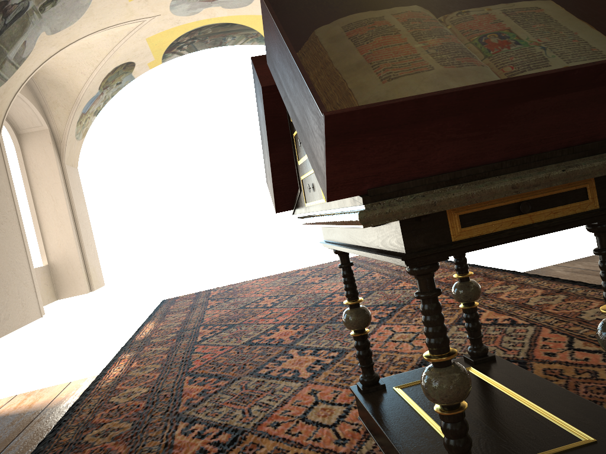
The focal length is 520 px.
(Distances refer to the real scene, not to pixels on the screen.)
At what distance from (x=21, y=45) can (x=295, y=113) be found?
12127 millimetres

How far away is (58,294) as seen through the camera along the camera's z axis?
16.3 metres

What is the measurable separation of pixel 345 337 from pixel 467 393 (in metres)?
3.05

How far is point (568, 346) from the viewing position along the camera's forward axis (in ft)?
10.8

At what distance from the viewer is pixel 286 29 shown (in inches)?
61.6

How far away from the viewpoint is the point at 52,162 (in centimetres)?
1620

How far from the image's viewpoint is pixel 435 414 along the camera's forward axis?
2.34 metres

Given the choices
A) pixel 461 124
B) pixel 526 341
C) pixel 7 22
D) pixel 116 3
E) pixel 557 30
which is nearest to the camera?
pixel 461 124

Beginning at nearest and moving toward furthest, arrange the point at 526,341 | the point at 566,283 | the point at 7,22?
the point at 526,341, the point at 566,283, the point at 7,22

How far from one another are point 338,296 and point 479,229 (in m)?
5.22

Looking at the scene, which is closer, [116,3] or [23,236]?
[23,236]

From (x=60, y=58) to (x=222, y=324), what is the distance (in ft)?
38.7

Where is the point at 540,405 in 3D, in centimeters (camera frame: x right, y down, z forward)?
(101, 71, 222)

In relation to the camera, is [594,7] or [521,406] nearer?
[594,7]

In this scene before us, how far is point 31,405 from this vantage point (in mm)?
4703

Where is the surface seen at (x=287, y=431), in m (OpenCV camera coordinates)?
(-0.09, 1.08, 2.93)

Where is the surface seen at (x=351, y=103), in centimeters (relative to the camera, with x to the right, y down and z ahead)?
(12, -32, 126)

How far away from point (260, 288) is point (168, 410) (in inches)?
209

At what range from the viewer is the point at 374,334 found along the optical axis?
180 inches

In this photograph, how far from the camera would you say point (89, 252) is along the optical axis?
17392 millimetres

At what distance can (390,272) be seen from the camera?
7.81 m

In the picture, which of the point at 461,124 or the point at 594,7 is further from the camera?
the point at 594,7

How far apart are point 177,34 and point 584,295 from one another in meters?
15.3
